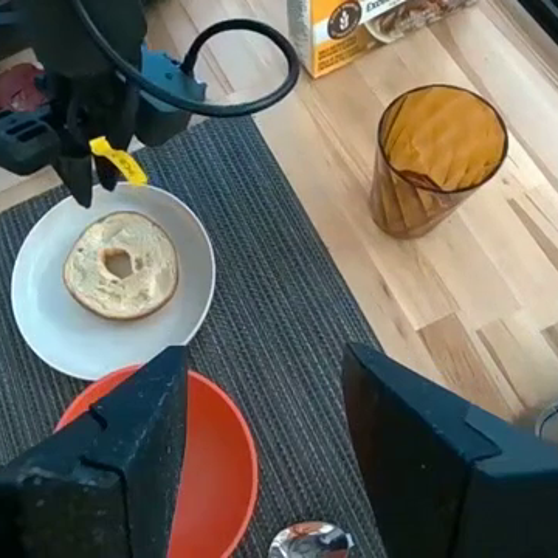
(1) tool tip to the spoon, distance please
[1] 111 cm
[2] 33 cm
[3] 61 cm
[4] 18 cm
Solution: [2]
